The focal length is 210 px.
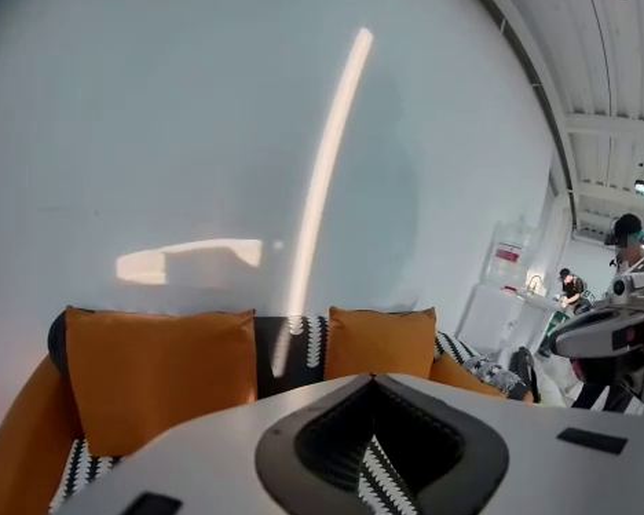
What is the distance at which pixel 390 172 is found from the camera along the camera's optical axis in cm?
72.6

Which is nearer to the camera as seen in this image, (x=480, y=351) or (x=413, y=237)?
(x=413, y=237)

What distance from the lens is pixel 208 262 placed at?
0.592 m

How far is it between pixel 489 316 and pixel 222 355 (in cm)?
143.7

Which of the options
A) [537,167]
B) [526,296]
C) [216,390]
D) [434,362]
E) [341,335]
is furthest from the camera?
[526,296]

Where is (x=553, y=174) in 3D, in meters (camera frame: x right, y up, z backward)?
(3.177, 1.318, -1.743)

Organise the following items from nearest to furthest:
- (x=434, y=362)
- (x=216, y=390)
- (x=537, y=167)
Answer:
(x=216, y=390) → (x=434, y=362) → (x=537, y=167)

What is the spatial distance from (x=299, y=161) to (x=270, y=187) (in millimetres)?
116

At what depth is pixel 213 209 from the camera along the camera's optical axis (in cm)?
56.6

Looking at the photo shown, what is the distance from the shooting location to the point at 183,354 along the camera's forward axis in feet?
1.476

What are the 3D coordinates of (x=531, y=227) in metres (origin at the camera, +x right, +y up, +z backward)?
(1.306, 0.224, -0.908)

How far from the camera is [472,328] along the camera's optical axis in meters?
1.125

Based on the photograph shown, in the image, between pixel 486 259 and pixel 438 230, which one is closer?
pixel 438 230

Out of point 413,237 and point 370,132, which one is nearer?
point 370,132

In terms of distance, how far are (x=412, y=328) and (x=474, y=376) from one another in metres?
0.402

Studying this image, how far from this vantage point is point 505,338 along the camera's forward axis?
968 mm

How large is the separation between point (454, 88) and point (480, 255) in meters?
1.004

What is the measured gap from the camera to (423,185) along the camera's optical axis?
796mm

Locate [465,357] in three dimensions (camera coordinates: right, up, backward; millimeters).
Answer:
(664, -475, -763)

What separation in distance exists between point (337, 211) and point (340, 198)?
0.042 metres

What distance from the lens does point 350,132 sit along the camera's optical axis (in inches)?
25.07

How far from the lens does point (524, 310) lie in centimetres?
142.0

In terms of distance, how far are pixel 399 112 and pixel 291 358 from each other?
3.187ft
